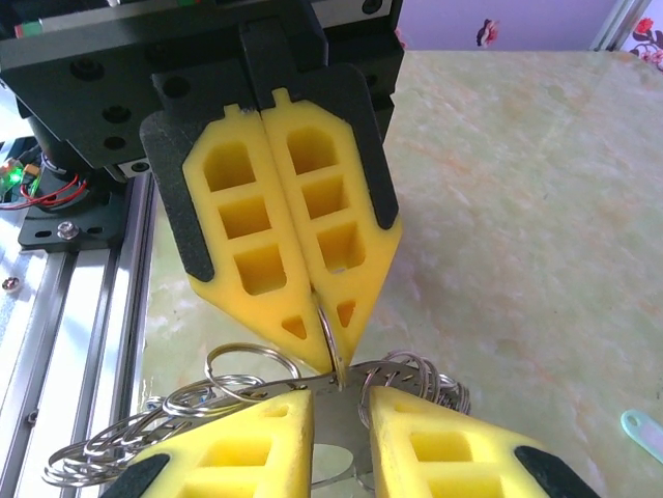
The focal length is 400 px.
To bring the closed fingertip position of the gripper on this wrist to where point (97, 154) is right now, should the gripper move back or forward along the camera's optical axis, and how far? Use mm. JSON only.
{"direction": "forward", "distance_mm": 22}

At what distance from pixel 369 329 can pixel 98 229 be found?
21.8 centimetres

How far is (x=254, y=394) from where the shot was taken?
113 mm

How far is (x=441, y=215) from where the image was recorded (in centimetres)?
36.0

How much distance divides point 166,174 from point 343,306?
1.95 inches

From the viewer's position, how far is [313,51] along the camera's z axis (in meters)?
0.096

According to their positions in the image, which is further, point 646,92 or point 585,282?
point 646,92

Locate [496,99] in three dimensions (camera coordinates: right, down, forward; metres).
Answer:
(0.205, -0.190, 0.506)

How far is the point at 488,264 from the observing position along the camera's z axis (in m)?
0.328

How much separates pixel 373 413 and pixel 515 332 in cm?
24.2

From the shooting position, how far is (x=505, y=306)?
11.91 inches

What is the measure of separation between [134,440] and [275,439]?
0.262 ft

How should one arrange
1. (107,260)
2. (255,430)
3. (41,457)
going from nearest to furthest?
(255,430) → (41,457) → (107,260)

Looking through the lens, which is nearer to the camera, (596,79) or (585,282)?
(585,282)

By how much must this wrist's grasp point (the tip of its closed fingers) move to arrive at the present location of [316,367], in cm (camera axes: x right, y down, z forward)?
(-0.6, -0.9, 0.1)

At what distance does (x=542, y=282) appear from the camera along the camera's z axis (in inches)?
12.63

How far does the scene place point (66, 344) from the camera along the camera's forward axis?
25.3 cm

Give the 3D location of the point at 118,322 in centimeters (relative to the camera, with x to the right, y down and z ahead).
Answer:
(-14.3, 4.8, 26.6)

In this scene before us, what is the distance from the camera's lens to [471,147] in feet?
1.415

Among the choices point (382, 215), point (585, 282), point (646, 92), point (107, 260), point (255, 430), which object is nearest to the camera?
point (255, 430)

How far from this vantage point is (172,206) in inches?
3.44

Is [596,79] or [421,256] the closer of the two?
[421,256]

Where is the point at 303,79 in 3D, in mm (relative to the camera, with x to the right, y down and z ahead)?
(-7, -39, 92)

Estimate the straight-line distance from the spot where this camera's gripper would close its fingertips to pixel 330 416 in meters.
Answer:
0.022

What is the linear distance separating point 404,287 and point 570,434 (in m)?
0.139

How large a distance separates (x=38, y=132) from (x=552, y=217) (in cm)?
43.7

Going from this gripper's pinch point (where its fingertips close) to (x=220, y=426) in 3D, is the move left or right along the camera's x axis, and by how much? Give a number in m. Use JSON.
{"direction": "left", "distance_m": 0.023}
